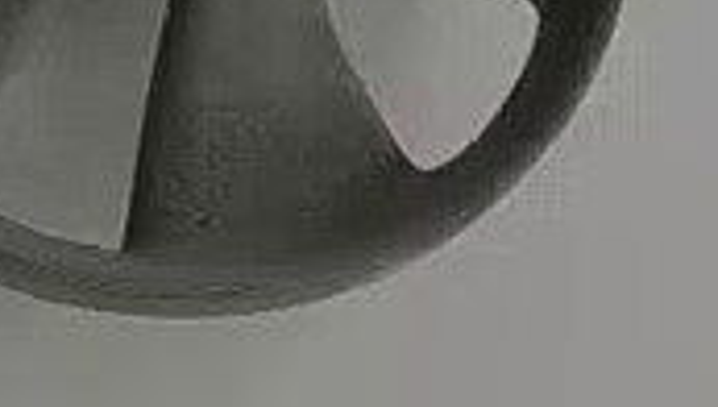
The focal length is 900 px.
Q: Depth to point 400,375, please. I need it in centimeters. Round it.
A: Roughly 36 centimeters
Q: Where along the depth axis is point 707,122, counting from the camera (centimeters)? Round it.
A: Roughly 41 centimeters
Q: Point to a wheel, then give the depth in centimeters. If it isn't there, say 'null'.
A: 242,68, 25 centimeters
